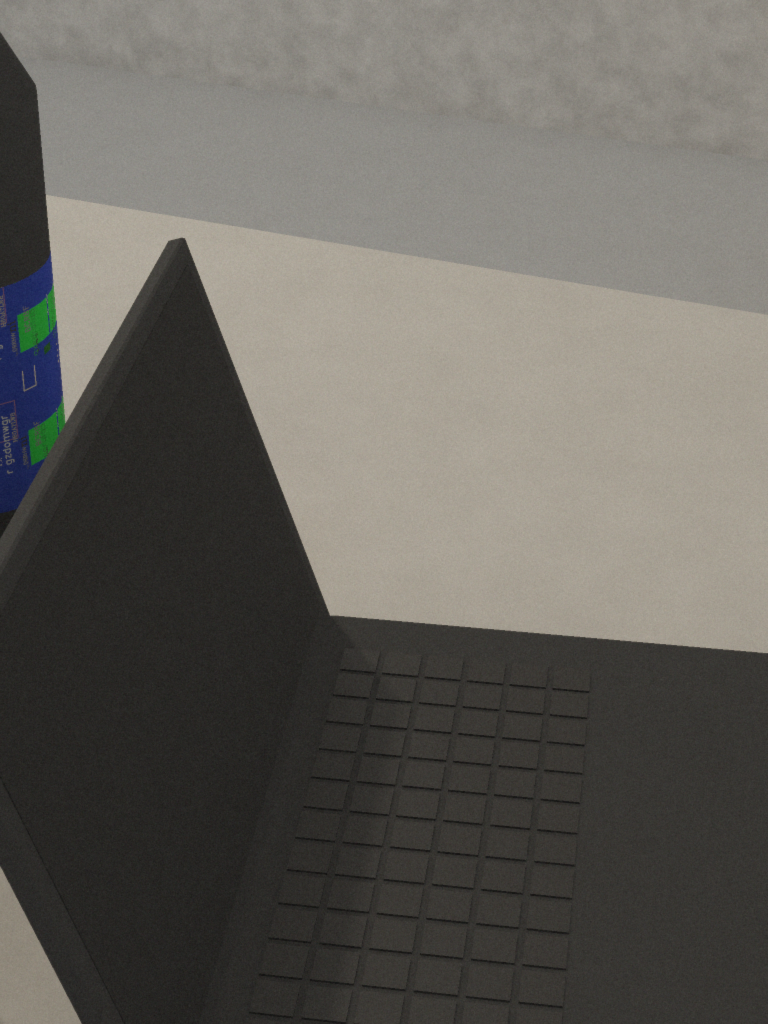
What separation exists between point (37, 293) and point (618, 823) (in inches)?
14.00

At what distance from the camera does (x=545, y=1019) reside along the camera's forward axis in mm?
708

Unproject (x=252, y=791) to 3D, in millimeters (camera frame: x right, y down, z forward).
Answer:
(-52, 111, 786)

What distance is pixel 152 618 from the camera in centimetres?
72.3

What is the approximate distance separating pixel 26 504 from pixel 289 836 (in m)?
0.207

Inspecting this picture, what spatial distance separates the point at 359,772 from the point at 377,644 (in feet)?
0.305

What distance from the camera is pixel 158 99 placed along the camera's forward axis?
13.941 ft

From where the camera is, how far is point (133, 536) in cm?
72.1

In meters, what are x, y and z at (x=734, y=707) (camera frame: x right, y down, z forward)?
(0.153, 0.085, 0.867)

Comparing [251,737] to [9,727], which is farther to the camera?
[251,737]

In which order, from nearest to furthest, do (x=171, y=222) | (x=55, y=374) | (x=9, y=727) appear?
1. (x=9, y=727)
2. (x=55, y=374)
3. (x=171, y=222)

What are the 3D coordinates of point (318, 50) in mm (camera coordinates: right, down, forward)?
(-139, -979, 4212)

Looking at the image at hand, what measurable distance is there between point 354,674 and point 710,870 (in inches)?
7.43

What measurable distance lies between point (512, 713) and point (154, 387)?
0.219 meters

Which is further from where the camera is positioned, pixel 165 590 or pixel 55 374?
pixel 55 374

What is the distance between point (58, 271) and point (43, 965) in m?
0.620

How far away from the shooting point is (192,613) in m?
0.761

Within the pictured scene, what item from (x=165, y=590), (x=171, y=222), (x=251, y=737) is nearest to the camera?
(x=165, y=590)

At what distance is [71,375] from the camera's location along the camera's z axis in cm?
114.9

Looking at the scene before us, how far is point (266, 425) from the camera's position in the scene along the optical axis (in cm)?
110.1

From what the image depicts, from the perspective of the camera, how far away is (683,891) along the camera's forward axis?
767 millimetres

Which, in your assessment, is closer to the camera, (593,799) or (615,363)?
(593,799)

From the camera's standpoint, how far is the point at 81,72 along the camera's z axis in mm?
4389
